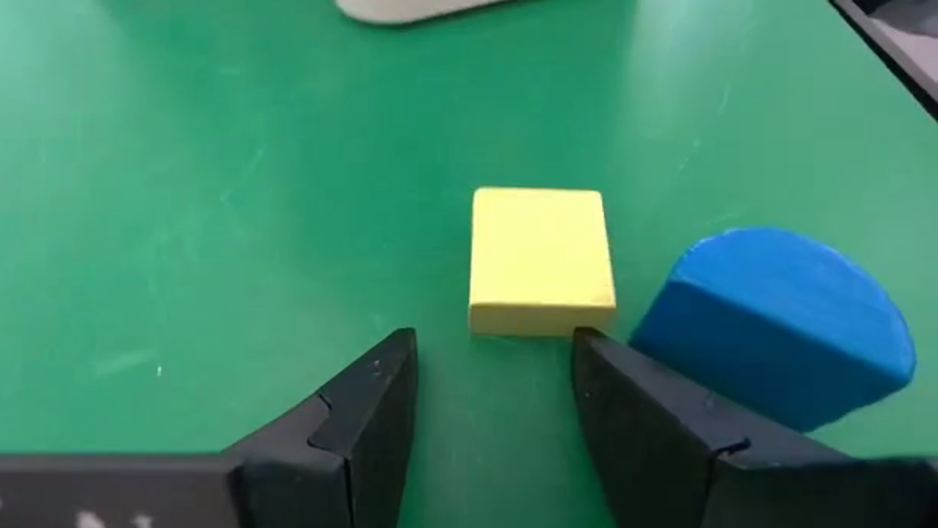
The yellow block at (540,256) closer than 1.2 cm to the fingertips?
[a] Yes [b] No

[b]

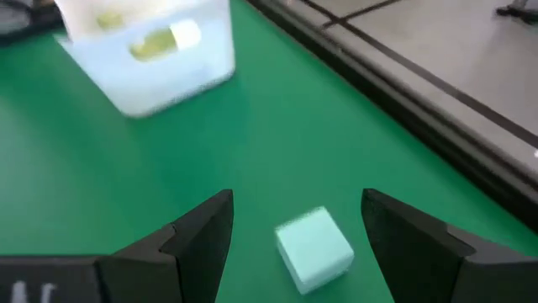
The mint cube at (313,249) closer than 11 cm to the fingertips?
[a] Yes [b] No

[a]

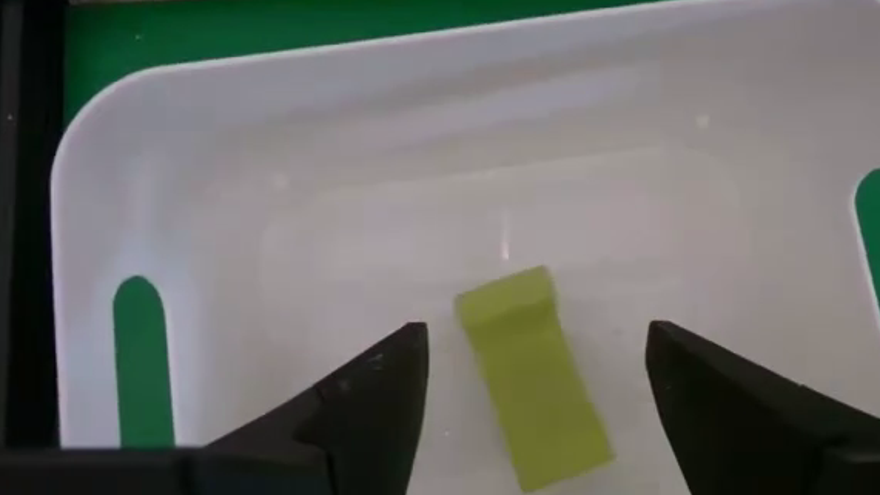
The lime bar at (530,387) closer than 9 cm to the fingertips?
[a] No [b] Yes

[b]

